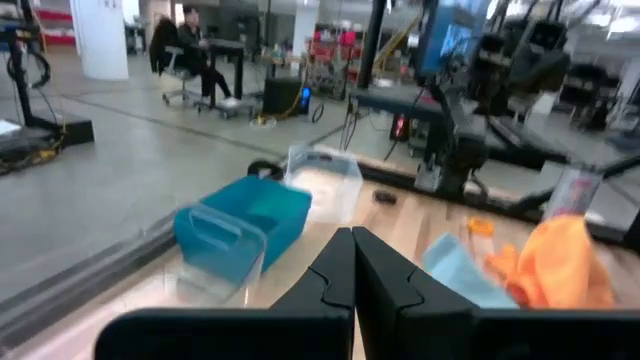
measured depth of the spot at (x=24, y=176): 235.9 cm.
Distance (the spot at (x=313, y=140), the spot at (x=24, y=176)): 267.9 cm.
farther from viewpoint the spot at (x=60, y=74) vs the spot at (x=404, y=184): The spot at (x=60, y=74).
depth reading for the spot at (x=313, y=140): 397.8 cm.
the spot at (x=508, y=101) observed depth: 55.6 cm.
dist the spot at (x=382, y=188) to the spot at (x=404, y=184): 5.6 cm.
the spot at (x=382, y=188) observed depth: 76.2 cm.
